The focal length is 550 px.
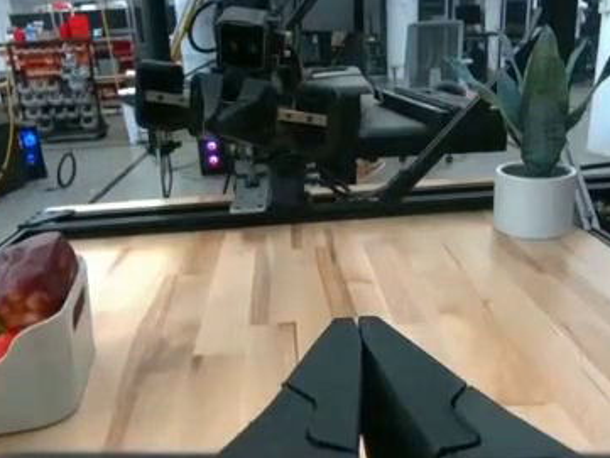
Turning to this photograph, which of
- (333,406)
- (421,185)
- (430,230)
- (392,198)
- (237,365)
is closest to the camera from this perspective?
(333,406)

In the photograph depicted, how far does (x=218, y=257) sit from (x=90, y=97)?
4.318 m

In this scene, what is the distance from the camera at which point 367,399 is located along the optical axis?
84mm

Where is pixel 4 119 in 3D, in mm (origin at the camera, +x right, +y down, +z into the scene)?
(-2306, -840, 4205)

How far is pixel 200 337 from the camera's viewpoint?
48.1 centimetres

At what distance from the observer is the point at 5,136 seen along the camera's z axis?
4168 mm

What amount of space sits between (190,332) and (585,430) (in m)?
0.322

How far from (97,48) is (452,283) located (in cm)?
456.5

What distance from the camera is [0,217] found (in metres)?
3.645

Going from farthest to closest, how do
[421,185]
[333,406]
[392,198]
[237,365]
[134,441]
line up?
[421,185] > [392,198] > [237,365] > [134,441] > [333,406]

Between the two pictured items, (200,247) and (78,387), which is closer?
(78,387)

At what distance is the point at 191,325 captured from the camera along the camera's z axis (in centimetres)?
50.3

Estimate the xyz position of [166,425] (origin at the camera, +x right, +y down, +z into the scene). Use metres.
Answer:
(-0.095, 0.134, 0.370)

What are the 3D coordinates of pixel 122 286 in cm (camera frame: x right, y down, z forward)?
(-19.9, 6.3, 59.8)

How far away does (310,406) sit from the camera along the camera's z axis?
0.068 meters

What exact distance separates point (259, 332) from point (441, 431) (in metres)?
0.431

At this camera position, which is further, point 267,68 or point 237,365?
point 267,68

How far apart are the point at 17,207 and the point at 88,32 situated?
149.6cm

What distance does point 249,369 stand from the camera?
0.429 metres

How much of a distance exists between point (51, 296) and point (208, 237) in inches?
14.01

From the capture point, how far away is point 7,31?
4291 millimetres

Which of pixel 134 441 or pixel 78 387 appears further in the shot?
pixel 78 387

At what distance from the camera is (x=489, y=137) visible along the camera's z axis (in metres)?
0.801
